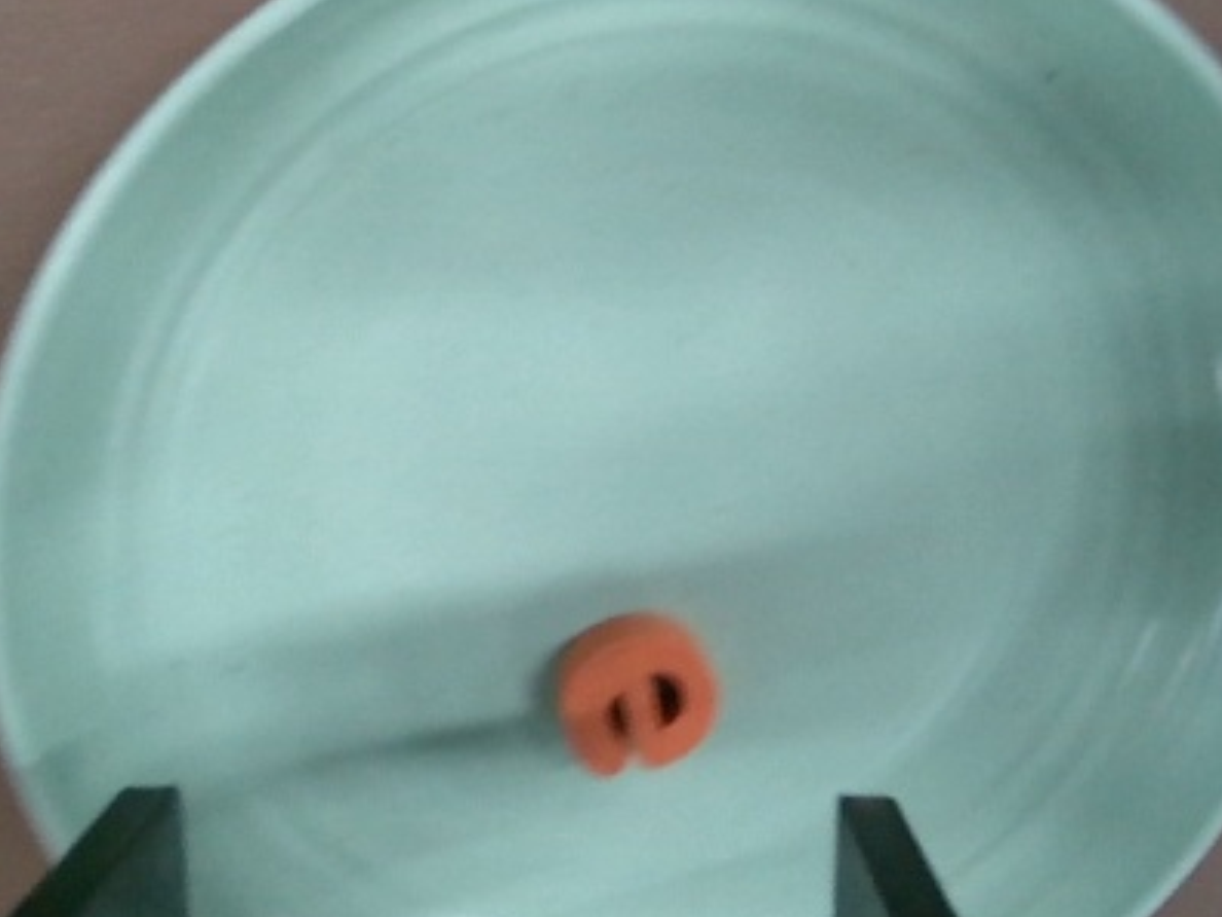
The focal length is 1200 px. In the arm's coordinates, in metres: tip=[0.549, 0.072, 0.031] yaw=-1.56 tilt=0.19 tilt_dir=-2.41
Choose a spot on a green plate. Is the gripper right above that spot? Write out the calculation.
Green plate: at (751, 248)
Going straight down, the gripper lands at: (503, 715)
Error right in the image ≈ 0.039 m
Error up in the image ≈ 0.075 m
Image right, in the arm's axes = (cos(yaw), sin(yaw)) = (cos(-1.56), sin(-1.56)) = (0.011, -1.000)
Image up, in the arm's axes = (-sin(yaw), cos(yaw)) = (1.000, 0.011)
Move = error right × image right + error up × image up = 0.039 × (0.011, -1.000) + 0.075 × (1.000, 0.011) = (0.075, -0.038) m
New position = tip + move = (0.549, 0.072) + (0.075, -0.038) = (0.624, 0.034) m
Length of the move = √(0.075² + (-0.038)²) = 0.084 m
Lined up (within 0.02 m)? 0.084 ≥ 0.02, so no
